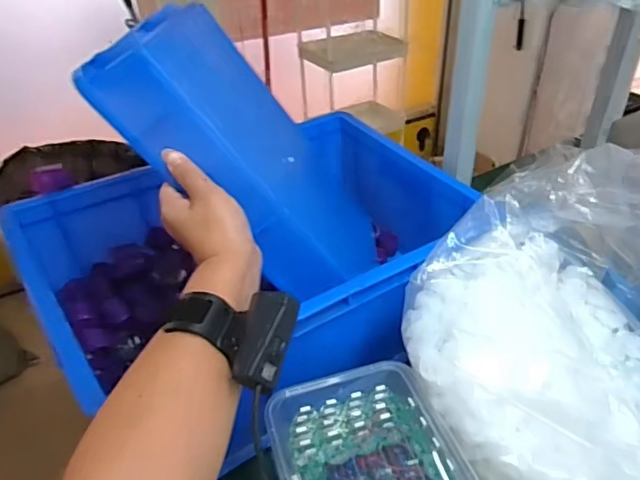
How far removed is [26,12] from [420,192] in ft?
5.852

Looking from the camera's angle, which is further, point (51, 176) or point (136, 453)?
point (51, 176)

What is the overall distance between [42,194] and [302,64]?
160.2 centimetres

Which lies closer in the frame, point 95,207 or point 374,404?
point 374,404

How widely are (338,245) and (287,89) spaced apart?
1.594 metres

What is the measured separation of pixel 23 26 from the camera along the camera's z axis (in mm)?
1967

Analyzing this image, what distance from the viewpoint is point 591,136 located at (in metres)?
0.909

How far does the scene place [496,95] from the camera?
2422mm

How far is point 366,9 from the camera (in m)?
2.191

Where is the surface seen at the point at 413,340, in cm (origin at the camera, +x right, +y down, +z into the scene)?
(8.9, 9.4, 48.4)

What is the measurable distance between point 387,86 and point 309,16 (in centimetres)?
49.9

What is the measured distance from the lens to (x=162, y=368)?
0.373 m

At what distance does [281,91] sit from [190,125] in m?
1.731

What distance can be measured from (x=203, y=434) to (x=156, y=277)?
0.331 meters

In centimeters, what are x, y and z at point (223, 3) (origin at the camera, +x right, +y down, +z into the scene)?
(-31.5, -81.8, 200.1)

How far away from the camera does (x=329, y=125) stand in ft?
2.748

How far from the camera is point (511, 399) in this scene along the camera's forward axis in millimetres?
425

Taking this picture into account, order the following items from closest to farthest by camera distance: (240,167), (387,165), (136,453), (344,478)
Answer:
1. (136,453)
2. (344,478)
3. (240,167)
4. (387,165)

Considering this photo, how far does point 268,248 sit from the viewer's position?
0.539 meters

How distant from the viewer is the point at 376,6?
222.4 cm

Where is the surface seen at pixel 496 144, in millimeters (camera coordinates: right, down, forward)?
(849, -449, 2481)

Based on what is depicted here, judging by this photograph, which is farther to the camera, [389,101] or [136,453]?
[389,101]

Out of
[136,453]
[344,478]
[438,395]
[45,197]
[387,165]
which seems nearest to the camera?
[136,453]
